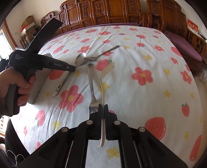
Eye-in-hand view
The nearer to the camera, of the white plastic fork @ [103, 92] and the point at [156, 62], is the white plastic fork @ [103, 92].
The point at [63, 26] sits 39.9 inches from the camera.
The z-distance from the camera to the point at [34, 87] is 7.6 inches.
